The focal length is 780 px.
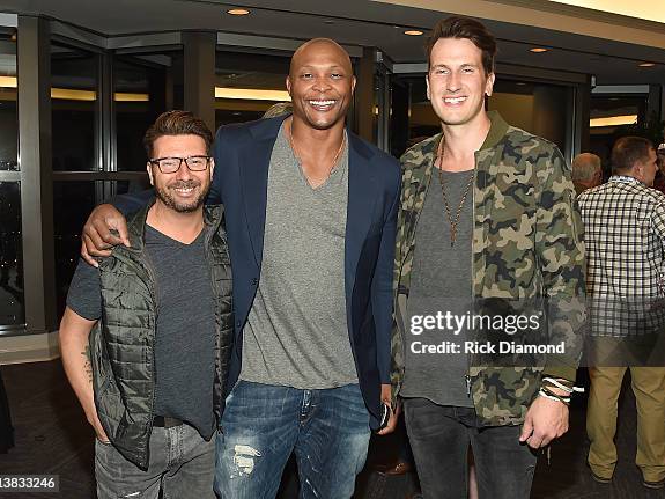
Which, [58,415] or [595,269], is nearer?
[595,269]

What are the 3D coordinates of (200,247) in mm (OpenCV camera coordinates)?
(-374, -7, 2215)

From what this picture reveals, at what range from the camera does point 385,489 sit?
4.11m

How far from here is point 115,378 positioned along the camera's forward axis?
215cm

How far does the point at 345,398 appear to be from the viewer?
2.34m

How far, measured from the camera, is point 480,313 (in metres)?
2.13

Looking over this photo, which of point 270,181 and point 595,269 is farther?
point 595,269

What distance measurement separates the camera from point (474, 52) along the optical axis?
6.96 ft

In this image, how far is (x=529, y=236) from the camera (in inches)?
80.9

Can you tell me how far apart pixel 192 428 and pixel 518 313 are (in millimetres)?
981

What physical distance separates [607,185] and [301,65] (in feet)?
7.93

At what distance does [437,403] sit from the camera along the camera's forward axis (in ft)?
7.14

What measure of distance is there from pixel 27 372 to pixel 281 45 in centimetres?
412

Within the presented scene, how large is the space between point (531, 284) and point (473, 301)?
0.52 feet

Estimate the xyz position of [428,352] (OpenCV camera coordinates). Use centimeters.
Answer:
(27, 29, 220)

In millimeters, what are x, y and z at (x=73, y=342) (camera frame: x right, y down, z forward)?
(-721, 257, 2172)

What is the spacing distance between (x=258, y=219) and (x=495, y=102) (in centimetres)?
916

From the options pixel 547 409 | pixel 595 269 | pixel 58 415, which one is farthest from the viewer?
pixel 58 415

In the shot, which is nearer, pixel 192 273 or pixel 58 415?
pixel 192 273

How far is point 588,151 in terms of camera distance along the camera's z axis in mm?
11302

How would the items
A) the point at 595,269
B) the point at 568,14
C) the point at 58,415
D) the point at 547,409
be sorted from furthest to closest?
the point at 568,14 → the point at 58,415 → the point at 595,269 → the point at 547,409

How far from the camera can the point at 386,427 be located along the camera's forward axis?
2.41m

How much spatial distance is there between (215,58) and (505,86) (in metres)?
4.53
